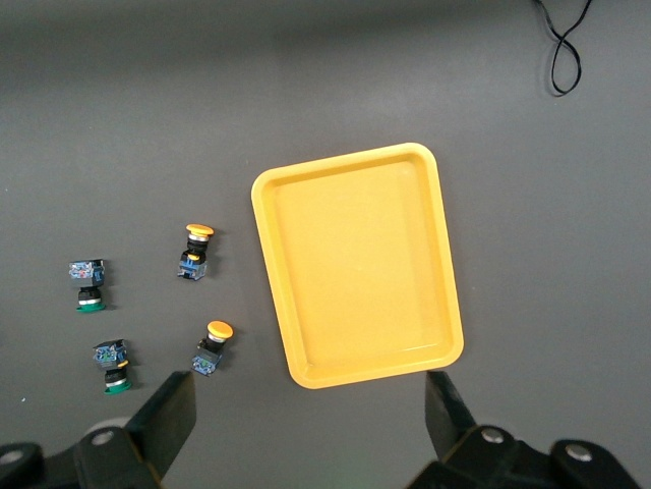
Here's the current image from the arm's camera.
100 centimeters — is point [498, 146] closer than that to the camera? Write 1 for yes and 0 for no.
1
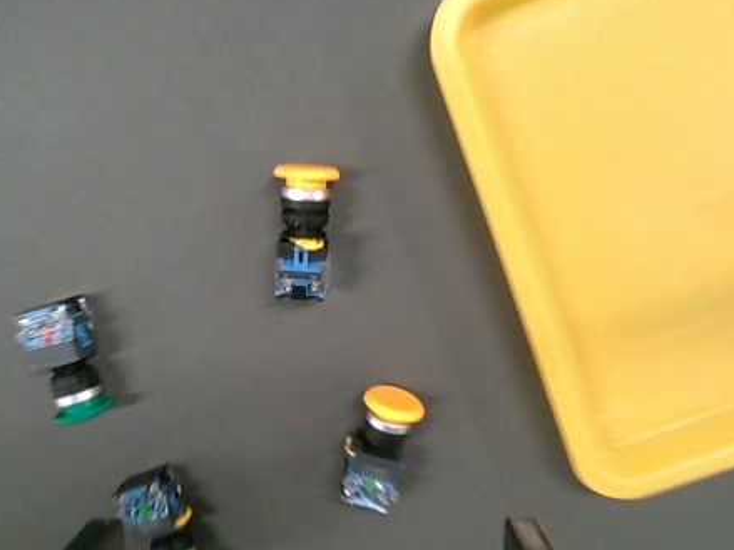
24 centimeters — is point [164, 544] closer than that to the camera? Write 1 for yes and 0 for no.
0
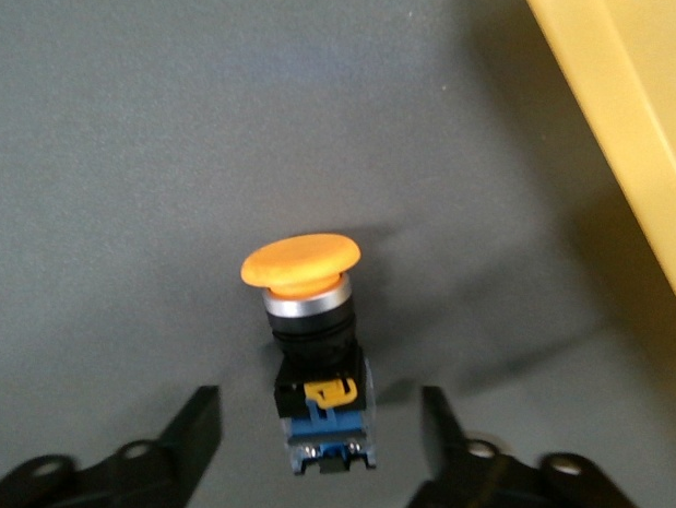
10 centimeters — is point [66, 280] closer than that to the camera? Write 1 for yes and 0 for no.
0
